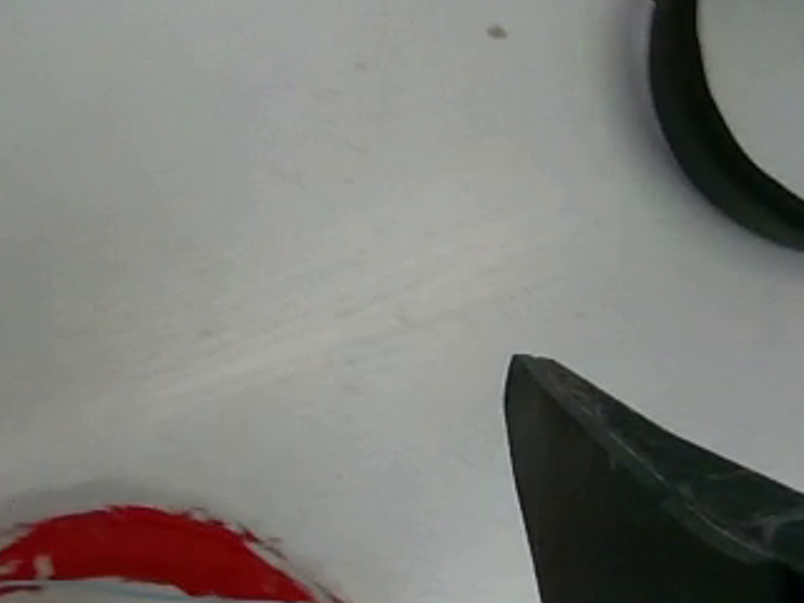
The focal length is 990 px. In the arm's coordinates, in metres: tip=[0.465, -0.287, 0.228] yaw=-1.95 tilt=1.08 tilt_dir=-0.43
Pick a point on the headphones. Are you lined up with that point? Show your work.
Headphones: at (152, 554)
Going straight down, the gripper lands at: (202, 425)
Gap right in the image ≈ -0.016 m
Gap up in the image ≈ -0.043 m
Image right, in the arm's axes = (cos(yaw), sin(yaw)) = (cos(-1.95), sin(-1.95)) = (-0.370, -0.929)
Image up, in the arm's axes = (-sin(yaw), cos(yaw)) = (0.929, -0.370)
Move = gap right * image right + gap up * image up = -0.016 * (-0.370, -0.929) + (-0.043) * (0.929, -0.370) = (-0.034, 0.031) m
New position = tip + move = (0.465, -0.287) + (-0.034, 0.031) = (0.431, -0.256) m
Distance to move = sqrt((-0.034)^2 + 0.031^2) = 0.046 m
Lined up (within 0.02 m)? 0.046 >= 0.02, so no
